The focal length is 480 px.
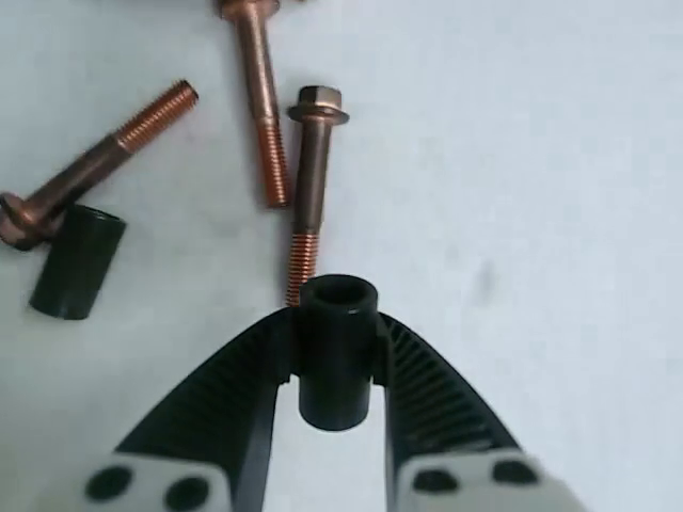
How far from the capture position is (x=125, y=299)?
16.3 cm

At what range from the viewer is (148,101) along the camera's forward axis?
0.541ft

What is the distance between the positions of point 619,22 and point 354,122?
10.4 centimetres

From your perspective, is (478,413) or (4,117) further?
(4,117)

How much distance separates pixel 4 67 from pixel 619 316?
0.756ft

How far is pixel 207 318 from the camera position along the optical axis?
0.541 ft

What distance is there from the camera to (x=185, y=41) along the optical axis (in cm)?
16.6

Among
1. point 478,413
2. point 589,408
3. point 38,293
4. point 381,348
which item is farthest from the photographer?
point 589,408

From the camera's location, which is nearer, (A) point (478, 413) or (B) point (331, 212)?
(A) point (478, 413)

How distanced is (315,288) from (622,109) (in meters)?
0.133

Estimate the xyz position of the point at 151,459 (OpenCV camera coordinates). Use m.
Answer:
(-0.032, 0.033, 0.078)

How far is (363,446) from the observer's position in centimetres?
16.7

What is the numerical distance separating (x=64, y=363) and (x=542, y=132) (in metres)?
0.184

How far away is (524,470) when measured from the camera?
2.98 inches

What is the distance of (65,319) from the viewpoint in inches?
6.38

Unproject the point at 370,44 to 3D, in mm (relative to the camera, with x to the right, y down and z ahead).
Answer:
(7, -75, 170)

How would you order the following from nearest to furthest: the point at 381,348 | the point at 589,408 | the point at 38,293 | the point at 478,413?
the point at 478,413, the point at 381,348, the point at 38,293, the point at 589,408

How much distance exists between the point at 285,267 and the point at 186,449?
90mm

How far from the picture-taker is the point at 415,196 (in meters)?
0.170

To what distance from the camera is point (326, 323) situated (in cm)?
11.7

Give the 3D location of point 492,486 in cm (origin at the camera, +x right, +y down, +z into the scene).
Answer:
(2.1, 3.5, 7.3)

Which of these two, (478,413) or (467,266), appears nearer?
(478,413)

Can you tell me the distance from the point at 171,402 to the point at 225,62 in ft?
0.395
